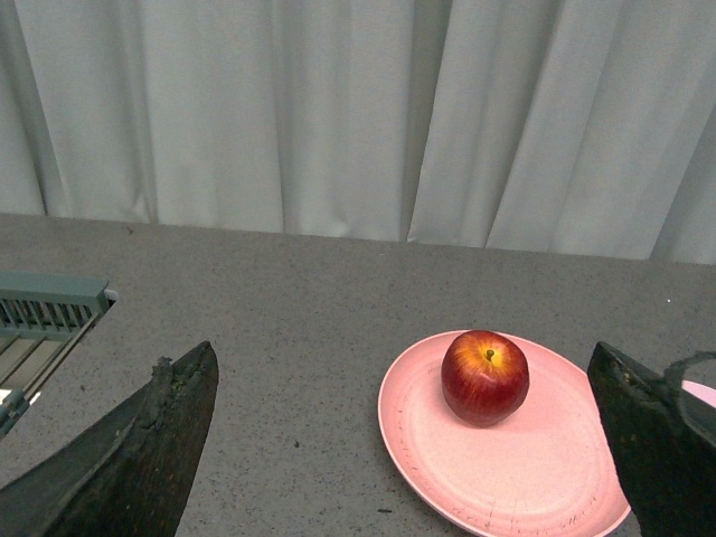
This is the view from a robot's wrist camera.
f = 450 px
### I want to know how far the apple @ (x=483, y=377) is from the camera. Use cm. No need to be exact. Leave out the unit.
38

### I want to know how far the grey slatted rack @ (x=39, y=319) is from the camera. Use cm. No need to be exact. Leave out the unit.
58

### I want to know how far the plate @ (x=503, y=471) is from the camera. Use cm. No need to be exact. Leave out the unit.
38

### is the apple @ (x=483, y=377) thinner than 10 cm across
yes

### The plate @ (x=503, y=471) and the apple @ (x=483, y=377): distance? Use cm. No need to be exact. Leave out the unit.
8

